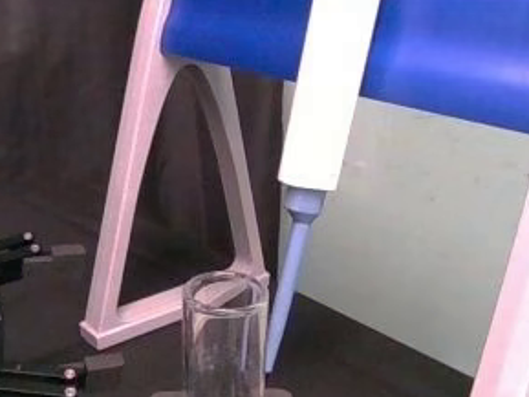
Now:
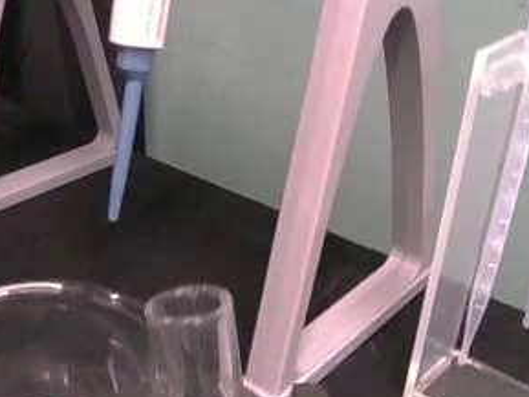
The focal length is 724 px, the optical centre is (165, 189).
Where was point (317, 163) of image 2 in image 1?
[526, 337]
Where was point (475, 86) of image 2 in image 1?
out of view
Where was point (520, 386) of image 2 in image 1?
out of view
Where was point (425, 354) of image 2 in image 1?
out of view
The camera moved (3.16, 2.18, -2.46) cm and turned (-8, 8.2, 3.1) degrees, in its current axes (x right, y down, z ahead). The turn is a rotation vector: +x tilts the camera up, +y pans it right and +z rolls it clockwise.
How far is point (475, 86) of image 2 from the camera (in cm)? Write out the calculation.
In image 1: out of view, so can't triangulate
Depth ≈ 29.0 cm
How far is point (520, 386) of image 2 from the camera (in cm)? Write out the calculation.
In image 1: out of view, so can't triangulate
Depth ≈ 37.0 cm
